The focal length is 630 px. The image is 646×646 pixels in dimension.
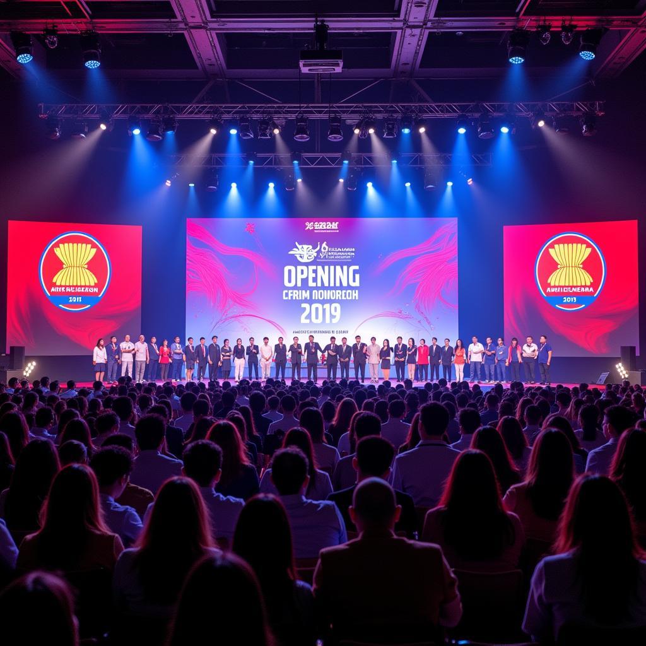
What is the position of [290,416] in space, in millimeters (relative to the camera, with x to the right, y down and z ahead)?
(-363, 1041, 7031)

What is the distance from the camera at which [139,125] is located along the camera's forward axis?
55.5ft

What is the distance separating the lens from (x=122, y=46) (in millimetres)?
16969

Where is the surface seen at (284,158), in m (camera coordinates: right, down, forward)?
(-1.25, -5.37, 20.56)

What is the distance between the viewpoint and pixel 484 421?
294 inches

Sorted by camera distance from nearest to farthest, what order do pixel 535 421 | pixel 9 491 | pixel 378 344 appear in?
pixel 9 491
pixel 535 421
pixel 378 344

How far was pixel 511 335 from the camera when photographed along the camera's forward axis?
67.6ft

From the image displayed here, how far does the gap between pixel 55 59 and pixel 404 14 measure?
9800mm

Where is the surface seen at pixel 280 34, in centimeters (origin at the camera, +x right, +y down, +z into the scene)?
(-112, -762, 1661)

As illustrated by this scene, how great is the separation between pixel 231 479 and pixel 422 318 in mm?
17454

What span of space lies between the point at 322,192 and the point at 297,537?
19.3 meters

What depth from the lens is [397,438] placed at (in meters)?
6.66

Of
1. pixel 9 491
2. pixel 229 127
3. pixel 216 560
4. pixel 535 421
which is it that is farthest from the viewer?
pixel 229 127

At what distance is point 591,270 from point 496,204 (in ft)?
12.4

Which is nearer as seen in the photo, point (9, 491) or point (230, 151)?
point (9, 491)

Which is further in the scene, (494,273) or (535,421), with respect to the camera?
(494,273)

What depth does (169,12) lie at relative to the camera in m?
13.4

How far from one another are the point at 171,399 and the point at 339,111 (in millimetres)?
10619

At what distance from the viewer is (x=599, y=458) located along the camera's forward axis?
15.0ft

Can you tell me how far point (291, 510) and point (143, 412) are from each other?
5128 millimetres

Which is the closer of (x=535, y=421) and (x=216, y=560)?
(x=216, y=560)

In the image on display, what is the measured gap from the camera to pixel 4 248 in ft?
60.5

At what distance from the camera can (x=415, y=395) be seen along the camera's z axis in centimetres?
823
